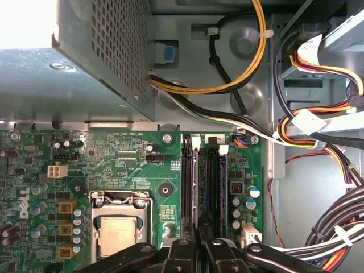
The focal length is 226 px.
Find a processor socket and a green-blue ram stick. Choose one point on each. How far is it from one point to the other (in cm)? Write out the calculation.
Processor socket: pixel (116, 233), depth ≈ 18.3 cm
Green-blue ram stick: pixel (223, 194), depth ≈ 16.8 cm
Difference in the image plane ≈ 9.1 cm
Depth difference = 18.3 - 16.8 = 1.5 cm
Distance = √(difference in the image plane² + depth difference²) = √(9.1² + 1.5²) = 9.2 cm
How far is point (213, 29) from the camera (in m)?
0.199
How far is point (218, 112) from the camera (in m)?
0.189
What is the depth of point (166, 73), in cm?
20.3
